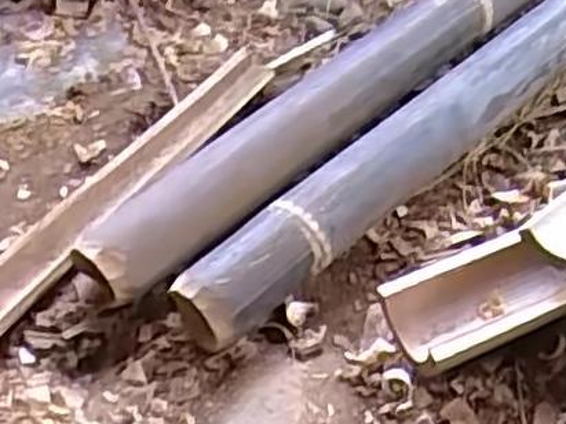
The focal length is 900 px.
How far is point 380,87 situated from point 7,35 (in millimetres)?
400

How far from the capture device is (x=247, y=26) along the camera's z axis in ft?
2.91

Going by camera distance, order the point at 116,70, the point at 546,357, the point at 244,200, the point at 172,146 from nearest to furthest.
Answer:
the point at 546,357
the point at 244,200
the point at 172,146
the point at 116,70

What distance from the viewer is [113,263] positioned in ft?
1.98

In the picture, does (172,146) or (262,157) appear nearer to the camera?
(262,157)

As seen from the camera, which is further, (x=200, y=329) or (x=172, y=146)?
(x=172, y=146)

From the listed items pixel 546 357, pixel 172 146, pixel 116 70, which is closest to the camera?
pixel 546 357

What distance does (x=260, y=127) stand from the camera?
684 millimetres

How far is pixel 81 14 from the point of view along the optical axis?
0.92 meters

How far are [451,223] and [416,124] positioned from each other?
80mm

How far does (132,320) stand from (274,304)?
10.0cm

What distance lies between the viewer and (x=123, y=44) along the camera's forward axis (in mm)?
876

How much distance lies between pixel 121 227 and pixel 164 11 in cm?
35.3

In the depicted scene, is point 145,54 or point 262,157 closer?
point 262,157

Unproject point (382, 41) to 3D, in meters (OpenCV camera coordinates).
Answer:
(0.084, -0.145, 0.765)

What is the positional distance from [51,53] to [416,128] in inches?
15.34

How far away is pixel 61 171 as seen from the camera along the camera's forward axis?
74.3cm

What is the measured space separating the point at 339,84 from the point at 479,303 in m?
0.22

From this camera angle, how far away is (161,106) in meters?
0.79

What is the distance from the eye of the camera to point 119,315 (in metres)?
0.63

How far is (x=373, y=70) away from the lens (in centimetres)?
73.6

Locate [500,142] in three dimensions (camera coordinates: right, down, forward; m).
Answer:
(0.183, -0.059, 0.755)

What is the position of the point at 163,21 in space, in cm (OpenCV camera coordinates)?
(-12.0, -19.1, 90.5)
